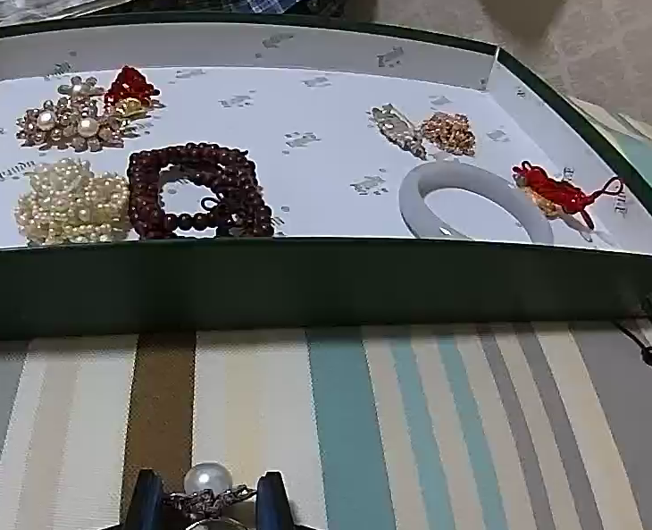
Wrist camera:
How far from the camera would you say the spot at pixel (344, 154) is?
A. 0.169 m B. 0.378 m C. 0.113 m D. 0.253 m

D

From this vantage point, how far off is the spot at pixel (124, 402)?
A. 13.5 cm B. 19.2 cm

A

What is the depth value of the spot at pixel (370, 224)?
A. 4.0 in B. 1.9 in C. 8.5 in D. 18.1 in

C

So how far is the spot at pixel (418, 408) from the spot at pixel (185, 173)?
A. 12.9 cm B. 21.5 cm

A

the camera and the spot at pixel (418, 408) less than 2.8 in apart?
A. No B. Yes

A

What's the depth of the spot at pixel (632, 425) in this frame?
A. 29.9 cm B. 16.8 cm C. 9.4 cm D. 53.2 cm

B

